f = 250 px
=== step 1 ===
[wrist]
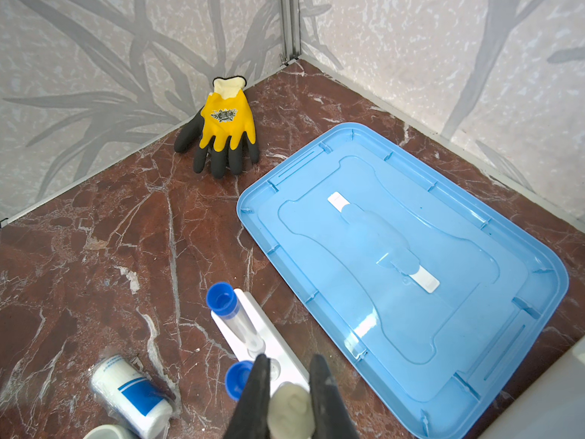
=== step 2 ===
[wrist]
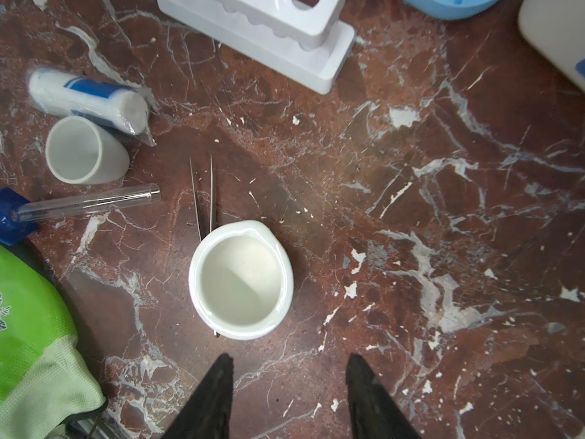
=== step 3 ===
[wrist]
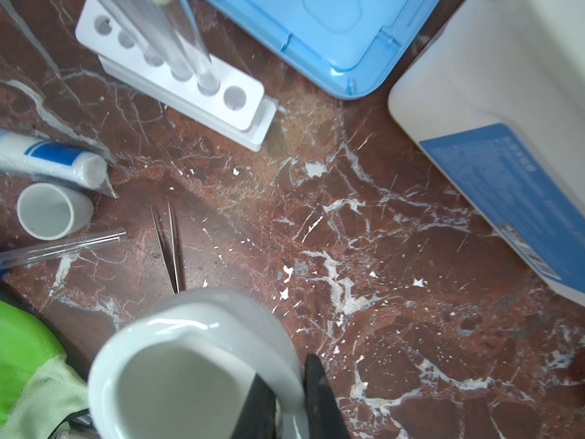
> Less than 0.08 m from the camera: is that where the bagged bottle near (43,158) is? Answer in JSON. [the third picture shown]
{"result": false}
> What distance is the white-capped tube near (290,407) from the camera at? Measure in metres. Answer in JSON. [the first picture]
{"result_m": 0.076}
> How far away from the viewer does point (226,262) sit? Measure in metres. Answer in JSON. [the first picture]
{"result_m": 0.332}
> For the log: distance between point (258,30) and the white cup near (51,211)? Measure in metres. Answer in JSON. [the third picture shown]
{"result_m": 0.235}
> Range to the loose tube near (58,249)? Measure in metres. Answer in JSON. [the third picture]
{"result_m": 0.247}
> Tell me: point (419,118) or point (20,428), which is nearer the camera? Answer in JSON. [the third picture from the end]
{"result": "point (20,428)"}
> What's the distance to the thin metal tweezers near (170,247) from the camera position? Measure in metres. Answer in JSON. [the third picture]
{"result_m": 0.256}
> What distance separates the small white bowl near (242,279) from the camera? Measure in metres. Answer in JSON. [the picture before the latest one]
{"result_m": 0.187}
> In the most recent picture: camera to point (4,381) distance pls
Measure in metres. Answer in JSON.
{"result_m": 0.244}
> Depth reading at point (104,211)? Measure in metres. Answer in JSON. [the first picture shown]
{"result_m": 0.391}
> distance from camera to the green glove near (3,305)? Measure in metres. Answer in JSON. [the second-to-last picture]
{"result_m": 0.207}
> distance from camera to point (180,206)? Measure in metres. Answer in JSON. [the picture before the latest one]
{"result_m": 0.208}
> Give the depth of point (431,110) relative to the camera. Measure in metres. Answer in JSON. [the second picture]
{"result_m": 0.185}
